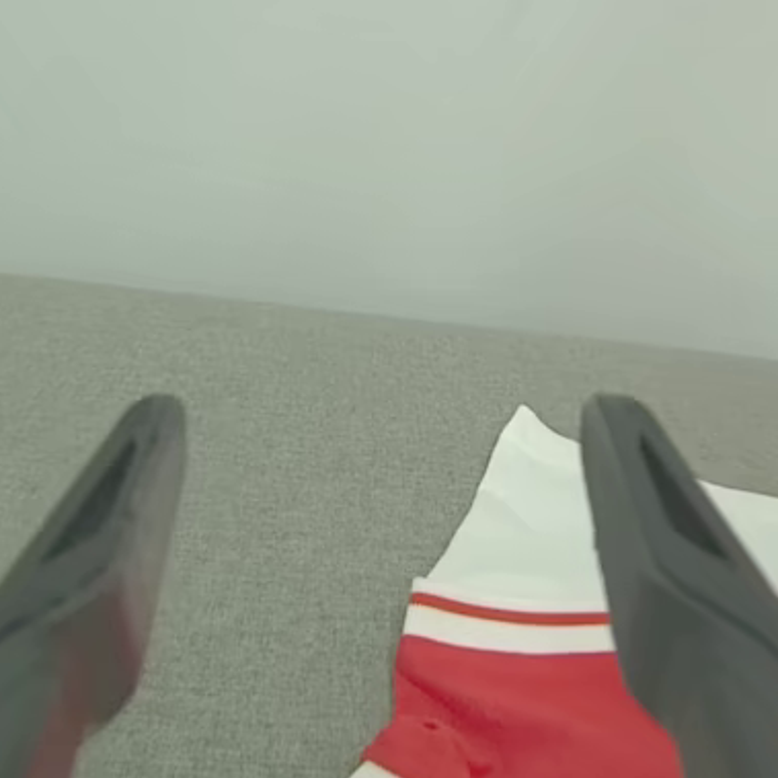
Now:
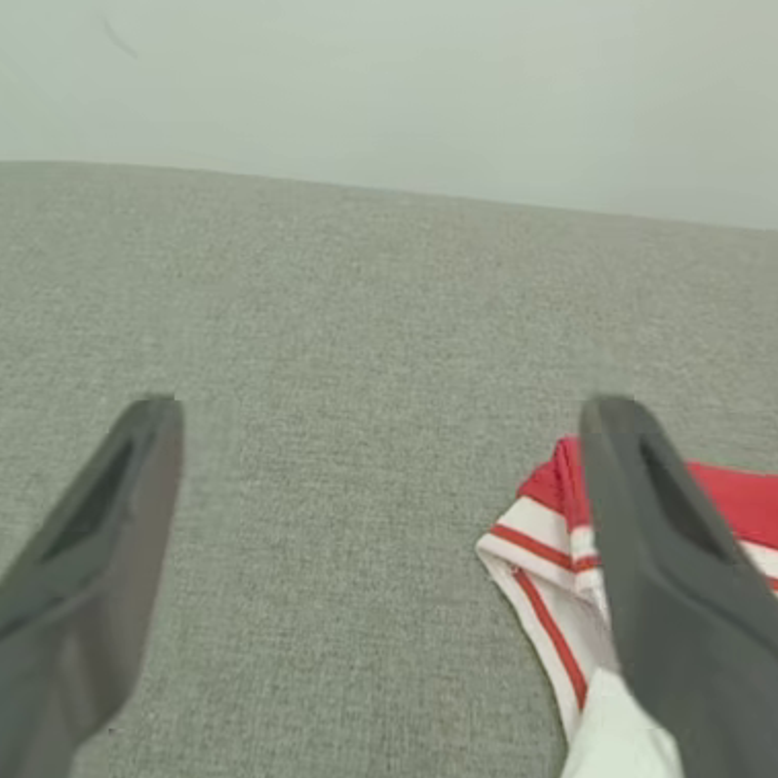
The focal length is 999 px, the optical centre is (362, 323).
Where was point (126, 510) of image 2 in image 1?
on the gripper
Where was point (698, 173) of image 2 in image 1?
[579, 262]
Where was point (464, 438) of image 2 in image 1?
[293, 637]
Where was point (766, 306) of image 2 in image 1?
hidden
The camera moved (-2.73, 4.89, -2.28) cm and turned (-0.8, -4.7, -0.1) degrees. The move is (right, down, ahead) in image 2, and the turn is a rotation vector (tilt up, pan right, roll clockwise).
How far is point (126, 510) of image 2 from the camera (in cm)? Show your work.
Same point in image 1: it moves with the camera, so can't triangulate
Depth ~ 8.8 cm
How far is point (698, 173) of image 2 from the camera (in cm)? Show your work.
Same point in image 1: (579, 262)
Lens distortion: small
Without the rotation = (579, 262) rotated by (0.8, 4.7, 0.1) degrees = (667, 247)
Shift in y = 247 - 173 = 74 px
Pixels from centre = 247 - 323 = -76 px
Depth = (focal length * move down - pixels from centre * move ahead) / shift = (999 * 4.89 - (-76) * (-2.28)) / 74 = (4885.11 - 173.28) / 74 = 4711.83 / 74 = 63.7 cm
